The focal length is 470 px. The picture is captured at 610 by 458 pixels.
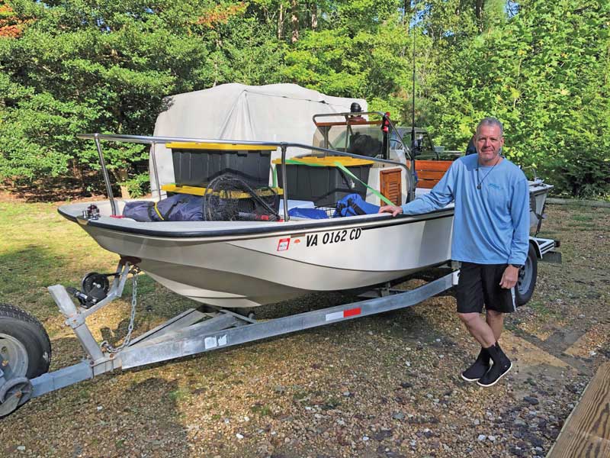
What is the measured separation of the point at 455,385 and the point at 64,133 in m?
11.6

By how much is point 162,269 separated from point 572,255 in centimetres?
595

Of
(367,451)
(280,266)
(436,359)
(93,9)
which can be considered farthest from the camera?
(93,9)

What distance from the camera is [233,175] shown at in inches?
140

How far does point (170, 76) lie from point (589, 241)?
997cm

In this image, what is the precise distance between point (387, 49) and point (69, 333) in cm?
1531

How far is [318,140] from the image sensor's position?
18.0 feet

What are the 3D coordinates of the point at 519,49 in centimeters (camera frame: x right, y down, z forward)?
(545, -456, 1196)

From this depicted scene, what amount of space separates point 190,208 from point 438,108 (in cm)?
1393

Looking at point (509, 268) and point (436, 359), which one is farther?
point (436, 359)

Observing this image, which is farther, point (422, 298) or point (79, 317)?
point (422, 298)

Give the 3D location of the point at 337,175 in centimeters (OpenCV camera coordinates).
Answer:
(28, -46, 406)

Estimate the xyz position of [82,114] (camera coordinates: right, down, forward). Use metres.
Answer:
(-5.52, -2.85, 11.70)

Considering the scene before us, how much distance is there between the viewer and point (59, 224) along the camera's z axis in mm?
9727

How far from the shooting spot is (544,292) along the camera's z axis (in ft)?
17.0

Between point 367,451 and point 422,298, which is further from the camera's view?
point 422,298

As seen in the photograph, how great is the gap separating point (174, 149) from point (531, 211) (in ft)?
13.9

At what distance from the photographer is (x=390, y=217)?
3.53 meters

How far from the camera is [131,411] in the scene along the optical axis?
9.87 ft

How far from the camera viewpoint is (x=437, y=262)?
14.4 feet

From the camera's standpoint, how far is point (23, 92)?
11.4 meters

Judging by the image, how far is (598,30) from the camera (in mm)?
11898

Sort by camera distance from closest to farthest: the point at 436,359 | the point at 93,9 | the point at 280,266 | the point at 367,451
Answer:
the point at 367,451 < the point at 280,266 < the point at 436,359 < the point at 93,9
